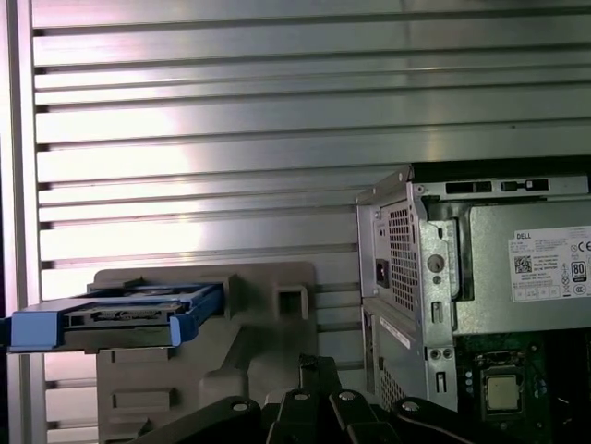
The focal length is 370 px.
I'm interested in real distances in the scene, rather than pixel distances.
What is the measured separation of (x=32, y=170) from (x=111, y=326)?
25.1 centimetres

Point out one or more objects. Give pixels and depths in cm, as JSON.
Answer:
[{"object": "disk", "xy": [121, 315], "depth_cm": 21.4}]

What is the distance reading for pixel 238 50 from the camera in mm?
377

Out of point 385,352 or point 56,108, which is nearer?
point 385,352

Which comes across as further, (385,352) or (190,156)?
(190,156)

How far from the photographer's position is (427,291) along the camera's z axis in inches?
7.84

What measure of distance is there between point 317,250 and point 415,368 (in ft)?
0.578

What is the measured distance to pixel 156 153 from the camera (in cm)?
37.2

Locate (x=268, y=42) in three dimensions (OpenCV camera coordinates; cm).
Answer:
(-2.9, -19.2, 37.8)

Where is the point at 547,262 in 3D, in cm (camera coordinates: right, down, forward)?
(15.0, 2.1, 21.6)

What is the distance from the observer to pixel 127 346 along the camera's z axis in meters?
0.211

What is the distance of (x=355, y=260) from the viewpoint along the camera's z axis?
1.222ft

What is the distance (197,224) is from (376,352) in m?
0.210

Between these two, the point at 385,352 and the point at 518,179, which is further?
the point at 385,352

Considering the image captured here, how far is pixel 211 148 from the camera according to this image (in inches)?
14.70

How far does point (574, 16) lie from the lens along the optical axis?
1.271 feet

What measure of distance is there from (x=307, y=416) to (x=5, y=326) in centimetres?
20.6

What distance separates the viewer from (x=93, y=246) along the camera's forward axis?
367 mm
